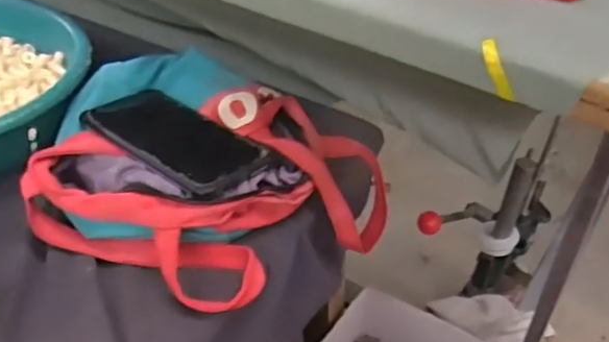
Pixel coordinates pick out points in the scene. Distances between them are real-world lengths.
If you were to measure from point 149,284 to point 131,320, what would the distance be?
37 millimetres

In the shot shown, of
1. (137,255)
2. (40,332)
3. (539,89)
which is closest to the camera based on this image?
(539,89)

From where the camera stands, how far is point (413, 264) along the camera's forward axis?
1163 mm

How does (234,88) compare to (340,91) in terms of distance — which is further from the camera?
(340,91)

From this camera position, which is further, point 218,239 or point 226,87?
point 226,87

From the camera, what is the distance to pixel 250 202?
1.551 ft

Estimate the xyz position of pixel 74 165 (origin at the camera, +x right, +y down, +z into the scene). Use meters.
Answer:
(-0.183, -0.003, 0.502)

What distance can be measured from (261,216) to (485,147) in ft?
0.749

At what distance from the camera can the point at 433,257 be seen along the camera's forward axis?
113.4cm

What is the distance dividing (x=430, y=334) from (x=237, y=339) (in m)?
0.408

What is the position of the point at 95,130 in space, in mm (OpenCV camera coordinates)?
(-170, -31, 515)

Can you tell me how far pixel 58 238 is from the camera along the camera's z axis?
47.1cm

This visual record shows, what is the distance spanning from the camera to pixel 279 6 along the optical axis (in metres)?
0.458

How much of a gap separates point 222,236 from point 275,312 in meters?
0.080

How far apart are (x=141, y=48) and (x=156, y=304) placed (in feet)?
1.507

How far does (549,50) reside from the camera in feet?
1.240

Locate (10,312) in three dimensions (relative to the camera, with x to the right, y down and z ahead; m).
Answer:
(-0.205, 0.101, 0.433)

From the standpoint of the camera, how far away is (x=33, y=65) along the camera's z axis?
629mm

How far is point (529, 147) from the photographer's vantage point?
34.18 inches

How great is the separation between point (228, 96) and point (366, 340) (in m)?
0.476

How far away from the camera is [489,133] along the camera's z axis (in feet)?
1.816

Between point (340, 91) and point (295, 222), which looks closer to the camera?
point (295, 222)

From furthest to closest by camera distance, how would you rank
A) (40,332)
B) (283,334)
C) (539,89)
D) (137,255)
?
(283,334), (137,255), (40,332), (539,89)
